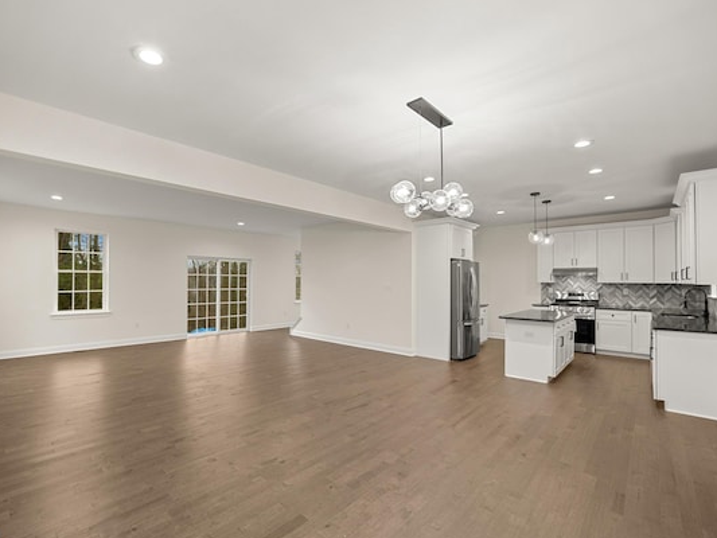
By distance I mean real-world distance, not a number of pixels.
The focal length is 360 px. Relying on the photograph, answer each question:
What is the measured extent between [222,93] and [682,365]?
5251 millimetres

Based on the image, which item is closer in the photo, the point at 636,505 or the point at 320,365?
the point at 636,505

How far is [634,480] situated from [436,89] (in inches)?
123

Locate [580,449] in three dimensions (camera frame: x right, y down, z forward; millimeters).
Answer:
(1834, 1507, 3105)

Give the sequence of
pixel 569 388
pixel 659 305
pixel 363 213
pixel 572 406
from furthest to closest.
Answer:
pixel 659 305 > pixel 363 213 > pixel 569 388 > pixel 572 406

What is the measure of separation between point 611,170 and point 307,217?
505 cm

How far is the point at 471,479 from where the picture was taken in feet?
8.50

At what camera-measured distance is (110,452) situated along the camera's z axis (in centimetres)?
280

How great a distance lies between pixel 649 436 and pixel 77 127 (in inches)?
226

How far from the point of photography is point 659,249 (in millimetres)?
6832

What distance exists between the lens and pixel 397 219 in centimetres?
667

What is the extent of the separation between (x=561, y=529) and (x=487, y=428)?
1.42 metres

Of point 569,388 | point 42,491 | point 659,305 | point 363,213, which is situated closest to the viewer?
point 42,491

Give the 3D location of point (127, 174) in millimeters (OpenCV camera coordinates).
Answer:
(-2153, -880, 3223)

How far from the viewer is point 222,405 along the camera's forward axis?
3.92 meters

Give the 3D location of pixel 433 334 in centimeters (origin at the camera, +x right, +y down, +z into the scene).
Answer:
(136, 120, 673)

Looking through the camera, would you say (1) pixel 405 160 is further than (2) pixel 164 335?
No

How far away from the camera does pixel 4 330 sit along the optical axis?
234 inches

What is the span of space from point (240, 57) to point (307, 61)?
419mm

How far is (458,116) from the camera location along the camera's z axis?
3134 millimetres

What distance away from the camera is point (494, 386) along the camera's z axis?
4883 mm

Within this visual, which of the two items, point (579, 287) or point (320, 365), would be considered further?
point (579, 287)

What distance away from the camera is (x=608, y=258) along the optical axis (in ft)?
23.9
